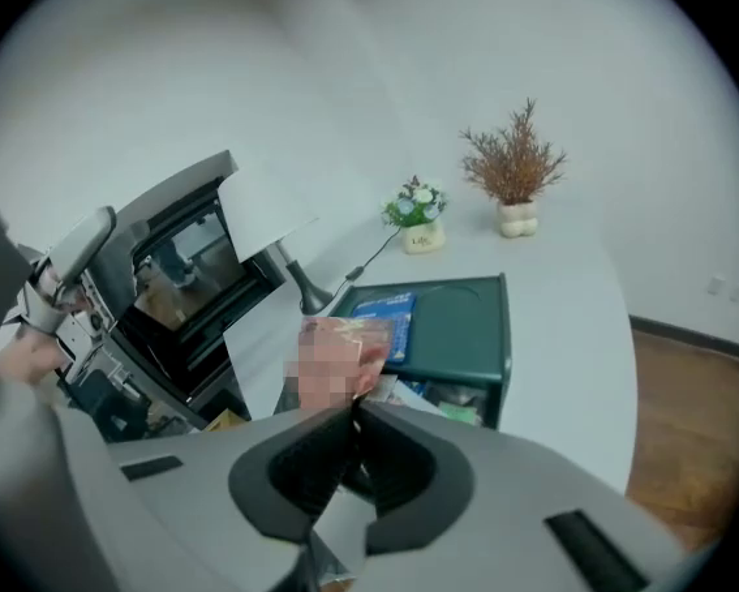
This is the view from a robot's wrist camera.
At what distance from the camera does point (x=446, y=267) appear? Answer in centimeters. Answer: ~42.5 cm.
From this vantage point, how far off is point (x=343, y=284)? Answer in centimeters. Answer: ~56.0 cm.
Could you tell me how far apart point (x=228, y=215) and point (x=408, y=185) really are? Answer in centimeters. Answer: ~43.6 cm.
I want to know how far point (x=220, y=295) is from the camera. Answer in centimeters. Answer: ~141.0 cm.
Along the viewing direction, how far away is point (x=313, y=252)? Answer in centimeters. Answer: ~91.4 cm.
i need the depth for point (x=228, y=215)
Answer in centimeters. Answer: ~33.5 cm.
Work out whether point (x=408, y=185) or point (x=488, y=278) is the more distant one. Answer: Point (x=408, y=185).
